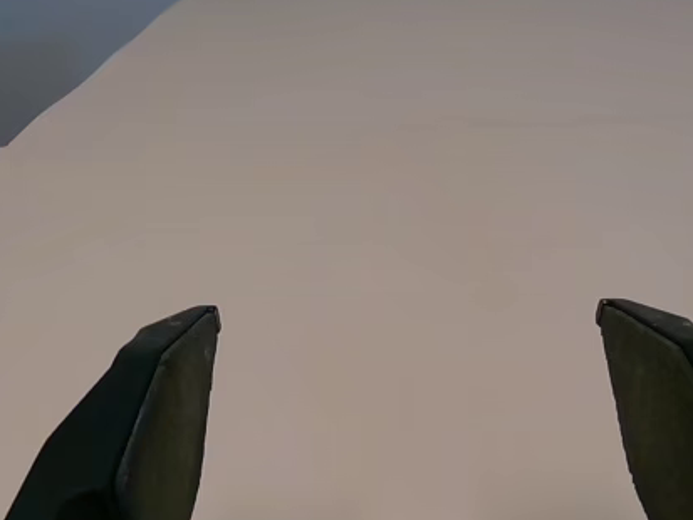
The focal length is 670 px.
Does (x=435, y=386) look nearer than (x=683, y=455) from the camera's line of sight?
No

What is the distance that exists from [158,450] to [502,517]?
0.118 meters

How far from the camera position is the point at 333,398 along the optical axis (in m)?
0.221

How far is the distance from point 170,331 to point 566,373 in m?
0.157

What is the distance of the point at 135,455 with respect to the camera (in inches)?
3.36

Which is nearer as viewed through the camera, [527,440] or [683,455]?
[683,455]

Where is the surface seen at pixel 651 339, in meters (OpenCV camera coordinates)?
(0.050, 0.013, 0.107)

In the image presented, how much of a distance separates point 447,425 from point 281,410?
0.055m

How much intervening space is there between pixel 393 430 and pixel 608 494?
0.066 meters

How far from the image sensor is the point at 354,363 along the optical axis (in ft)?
0.772

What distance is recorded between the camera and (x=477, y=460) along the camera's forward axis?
0.642 ft

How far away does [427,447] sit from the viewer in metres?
0.201

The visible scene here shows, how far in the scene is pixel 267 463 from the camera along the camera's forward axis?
199 millimetres

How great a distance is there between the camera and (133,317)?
26.7cm

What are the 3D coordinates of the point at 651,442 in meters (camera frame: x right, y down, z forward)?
(0.049, 0.029, 0.104)

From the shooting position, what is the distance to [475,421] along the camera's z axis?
0.685 feet

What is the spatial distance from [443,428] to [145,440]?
5.28 inches

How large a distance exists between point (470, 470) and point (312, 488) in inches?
1.85

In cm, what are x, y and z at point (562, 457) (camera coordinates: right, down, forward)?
(6.5, 5.9, 19.4)

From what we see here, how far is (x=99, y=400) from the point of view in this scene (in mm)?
93
